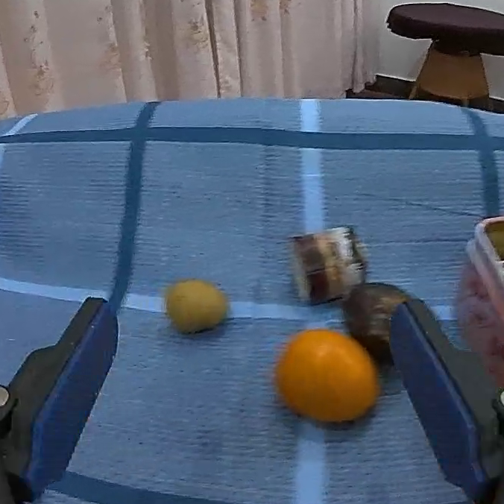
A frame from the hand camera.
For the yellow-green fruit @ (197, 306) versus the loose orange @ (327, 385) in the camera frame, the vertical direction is up.
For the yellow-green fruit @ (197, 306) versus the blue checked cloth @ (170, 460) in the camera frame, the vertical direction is up.
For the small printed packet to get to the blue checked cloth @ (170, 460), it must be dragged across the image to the left.
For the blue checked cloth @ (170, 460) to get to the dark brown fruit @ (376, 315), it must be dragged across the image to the right.
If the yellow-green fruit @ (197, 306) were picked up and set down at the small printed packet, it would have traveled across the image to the right.
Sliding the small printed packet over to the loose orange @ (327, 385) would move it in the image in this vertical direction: down.
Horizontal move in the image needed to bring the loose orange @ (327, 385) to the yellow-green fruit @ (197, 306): left.
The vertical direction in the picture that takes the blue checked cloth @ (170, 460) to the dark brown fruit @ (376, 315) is up.
